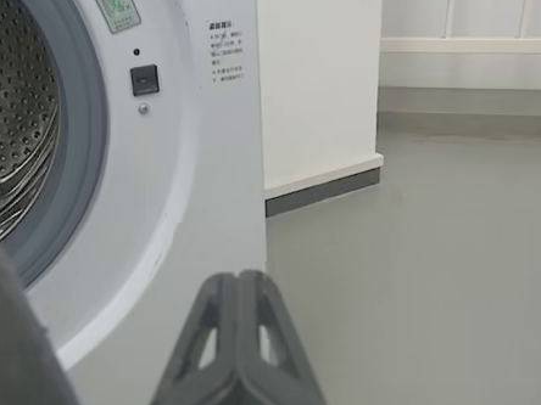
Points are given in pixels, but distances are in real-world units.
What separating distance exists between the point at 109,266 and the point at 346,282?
2.033 ft

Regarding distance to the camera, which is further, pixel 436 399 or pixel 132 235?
pixel 436 399

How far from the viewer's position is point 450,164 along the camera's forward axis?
5.009 feet

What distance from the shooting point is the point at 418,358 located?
87.9 cm

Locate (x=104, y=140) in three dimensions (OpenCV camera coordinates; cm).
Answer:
(-13.4, -4.9, 48.1)

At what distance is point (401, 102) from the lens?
1759 mm

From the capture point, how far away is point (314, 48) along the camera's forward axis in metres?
1.242

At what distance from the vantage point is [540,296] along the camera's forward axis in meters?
1.004

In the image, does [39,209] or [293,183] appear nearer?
[39,209]

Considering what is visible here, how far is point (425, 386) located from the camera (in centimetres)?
82.5

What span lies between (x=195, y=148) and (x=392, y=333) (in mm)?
553

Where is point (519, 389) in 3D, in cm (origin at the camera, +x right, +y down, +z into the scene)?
(33.9, 25.6, 81.0)

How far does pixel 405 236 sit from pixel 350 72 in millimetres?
373

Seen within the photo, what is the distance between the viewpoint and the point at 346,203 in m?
1.351

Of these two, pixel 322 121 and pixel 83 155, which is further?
pixel 322 121

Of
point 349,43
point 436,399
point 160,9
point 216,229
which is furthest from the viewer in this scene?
point 349,43

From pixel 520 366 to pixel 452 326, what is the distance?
0.122 metres

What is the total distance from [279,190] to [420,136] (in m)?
0.585

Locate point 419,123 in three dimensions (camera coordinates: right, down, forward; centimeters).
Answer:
(41.4, -22.0, 172.8)

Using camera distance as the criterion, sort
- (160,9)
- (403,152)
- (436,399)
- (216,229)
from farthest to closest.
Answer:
(403,152) → (436,399) → (216,229) → (160,9)

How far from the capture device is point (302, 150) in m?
1.318

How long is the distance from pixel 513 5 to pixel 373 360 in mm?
1131

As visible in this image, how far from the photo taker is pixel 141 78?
476mm
